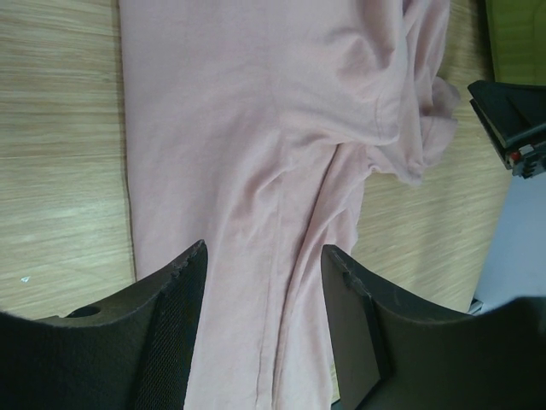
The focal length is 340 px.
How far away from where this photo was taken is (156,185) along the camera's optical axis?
22.6 centimetres

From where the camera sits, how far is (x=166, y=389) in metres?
0.09

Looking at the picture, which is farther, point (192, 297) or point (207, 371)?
point (207, 371)

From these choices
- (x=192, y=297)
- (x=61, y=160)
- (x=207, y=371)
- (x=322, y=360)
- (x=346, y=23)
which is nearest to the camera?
(x=192, y=297)

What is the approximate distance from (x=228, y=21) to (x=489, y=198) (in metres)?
0.56

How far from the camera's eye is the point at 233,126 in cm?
24.2

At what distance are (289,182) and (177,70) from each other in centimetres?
13.2

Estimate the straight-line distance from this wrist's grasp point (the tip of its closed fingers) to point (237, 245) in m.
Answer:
0.14

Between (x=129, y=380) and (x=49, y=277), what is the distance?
184 mm

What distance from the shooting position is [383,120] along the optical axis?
0.31 metres

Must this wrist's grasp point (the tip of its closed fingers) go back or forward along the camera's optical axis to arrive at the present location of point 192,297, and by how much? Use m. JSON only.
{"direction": "back", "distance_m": 0.033}

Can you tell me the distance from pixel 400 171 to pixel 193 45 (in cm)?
24.6

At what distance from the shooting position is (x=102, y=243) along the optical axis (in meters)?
0.22

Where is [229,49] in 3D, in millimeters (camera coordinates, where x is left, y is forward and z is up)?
(30, 223, 105)

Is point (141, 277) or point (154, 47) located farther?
point (141, 277)

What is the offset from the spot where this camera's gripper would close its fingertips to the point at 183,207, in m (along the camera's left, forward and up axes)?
(0.062, 0.094, 0.018)

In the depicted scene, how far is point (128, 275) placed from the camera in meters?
0.24

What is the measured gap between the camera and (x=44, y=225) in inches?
7.78

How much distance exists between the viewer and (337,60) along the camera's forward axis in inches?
10.85

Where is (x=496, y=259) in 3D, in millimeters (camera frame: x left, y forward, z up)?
(-472, 704, -111)

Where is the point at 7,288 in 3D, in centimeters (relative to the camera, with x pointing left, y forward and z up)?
(15.8, 19.7, -4.8)

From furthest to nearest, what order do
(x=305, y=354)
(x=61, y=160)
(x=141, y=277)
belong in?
(x=305, y=354) > (x=141, y=277) > (x=61, y=160)

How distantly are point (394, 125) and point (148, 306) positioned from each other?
0.30 meters

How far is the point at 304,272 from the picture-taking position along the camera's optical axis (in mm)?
339

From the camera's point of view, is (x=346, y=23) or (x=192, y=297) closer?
(x=192, y=297)

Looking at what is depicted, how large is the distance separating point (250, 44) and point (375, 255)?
30.0cm

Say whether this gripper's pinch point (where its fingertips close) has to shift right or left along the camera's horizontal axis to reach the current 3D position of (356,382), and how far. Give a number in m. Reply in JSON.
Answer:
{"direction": "right", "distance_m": 0.026}
